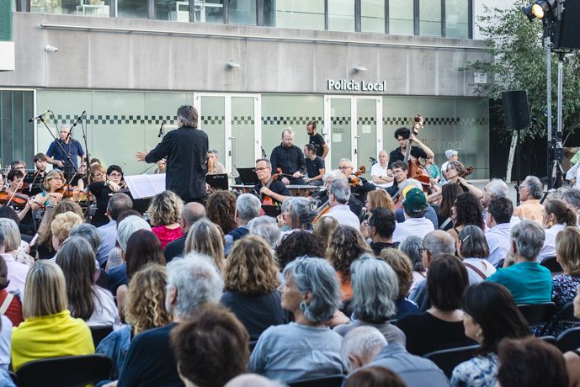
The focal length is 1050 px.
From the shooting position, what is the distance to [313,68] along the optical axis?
24.8 m

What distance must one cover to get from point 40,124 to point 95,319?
15.7 metres

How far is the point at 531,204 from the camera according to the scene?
1020cm

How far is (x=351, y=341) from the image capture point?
15.7 feet

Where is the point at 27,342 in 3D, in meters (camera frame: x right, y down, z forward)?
(-1.29, 0.73, 5.24)

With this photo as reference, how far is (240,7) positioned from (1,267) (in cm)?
1813

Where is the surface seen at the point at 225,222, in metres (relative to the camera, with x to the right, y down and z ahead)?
(-0.57, 0.25, 9.29)

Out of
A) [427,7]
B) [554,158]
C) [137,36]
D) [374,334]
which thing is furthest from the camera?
[427,7]

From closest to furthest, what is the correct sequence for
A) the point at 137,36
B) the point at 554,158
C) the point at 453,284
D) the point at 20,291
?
the point at 453,284 < the point at 20,291 < the point at 554,158 < the point at 137,36

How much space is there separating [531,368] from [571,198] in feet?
24.3

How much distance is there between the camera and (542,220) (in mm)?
9971

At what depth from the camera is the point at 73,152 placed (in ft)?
58.6

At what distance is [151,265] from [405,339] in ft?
4.48

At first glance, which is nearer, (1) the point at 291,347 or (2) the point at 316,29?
(1) the point at 291,347

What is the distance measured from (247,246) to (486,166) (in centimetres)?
2280

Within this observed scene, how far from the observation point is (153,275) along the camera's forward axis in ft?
17.3

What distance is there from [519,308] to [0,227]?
12.2ft

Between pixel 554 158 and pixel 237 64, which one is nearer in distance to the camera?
pixel 554 158

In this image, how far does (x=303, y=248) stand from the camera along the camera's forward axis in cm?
711

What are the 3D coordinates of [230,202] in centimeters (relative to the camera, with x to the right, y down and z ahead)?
(-53, 8, 937)

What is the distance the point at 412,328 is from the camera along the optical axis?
557cm

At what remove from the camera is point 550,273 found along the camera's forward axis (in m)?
7.45

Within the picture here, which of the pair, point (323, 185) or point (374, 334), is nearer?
point (374, 334)
